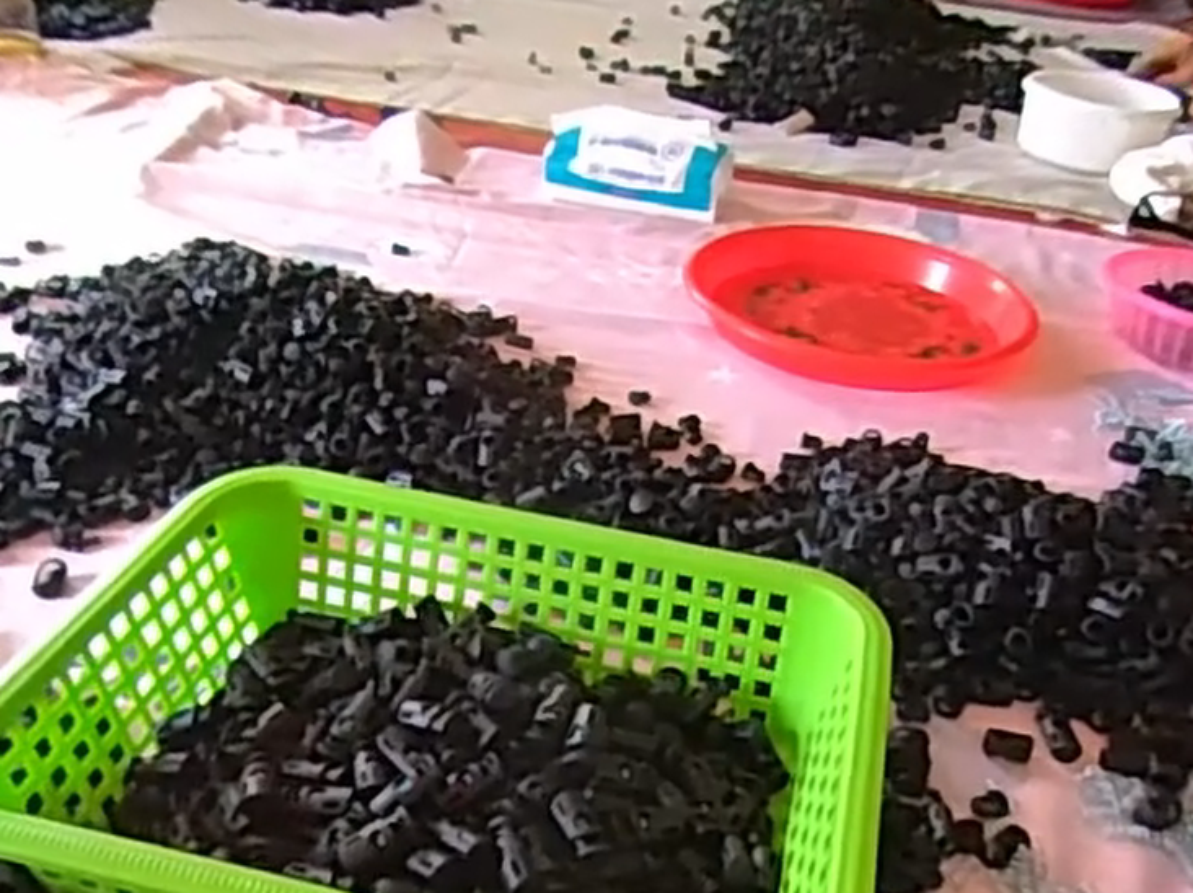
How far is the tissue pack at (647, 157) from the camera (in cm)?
106.9
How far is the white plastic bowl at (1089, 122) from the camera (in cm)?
132.0
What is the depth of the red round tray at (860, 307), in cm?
90.5
